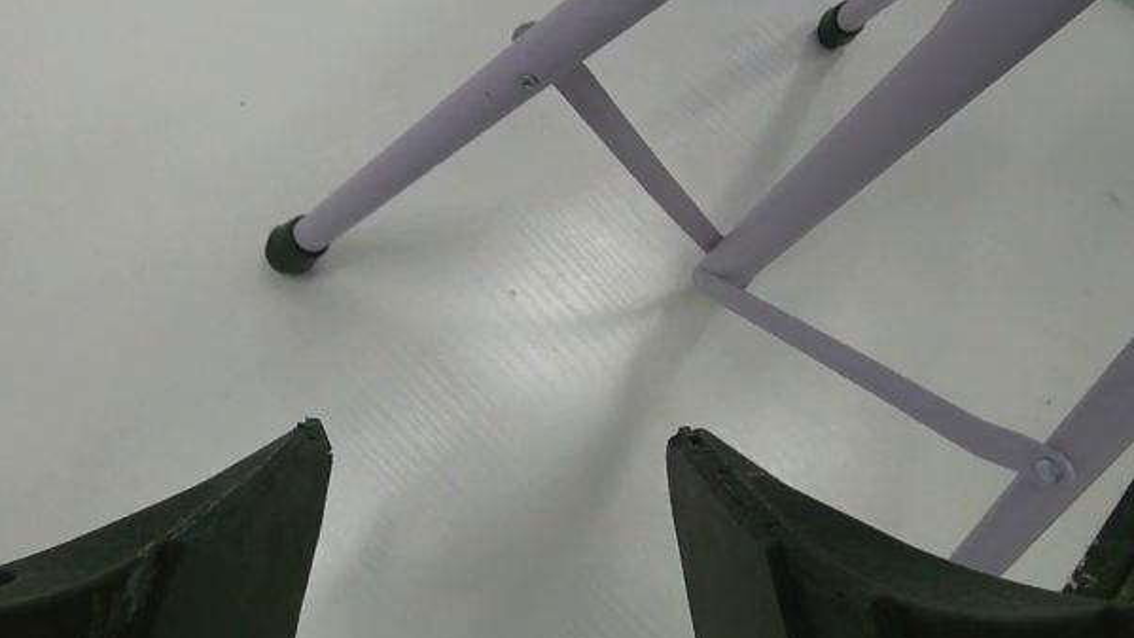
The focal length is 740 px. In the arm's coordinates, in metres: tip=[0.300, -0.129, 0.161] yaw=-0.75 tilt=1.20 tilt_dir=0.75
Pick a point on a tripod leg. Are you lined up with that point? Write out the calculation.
Tripod leg: at (1013, 10)
Spot straight below the gripper: (456, 523)
Error right in the image ~ 0.113 m
Error up in the image ~ 0.097 m
Image right, in the arm's axes = (cos(yaw), sin(yaw)) = (cos(-0.75), sin(-0.75)) = (0.732, -0.682)
Image up, in the arm's axes = (-sin(yaw), cos(yaw)) = (0.682, 0.732)
Move = error right * image right + error up * image up = 0.113 * (0.732, -0.682) + 0.097 * (0.682, 0.732) = (0.149, -0.006) m
Target = tip + move = (0.300, -0.129) + (0.149, -0.006) = (0.449, -0.135) m
Length of the move = sqrt(0.149**2 + (-0.006)**2) = 0.149 m
Lined up (within 0.02 m)? 0.149 >= 0.02, so no
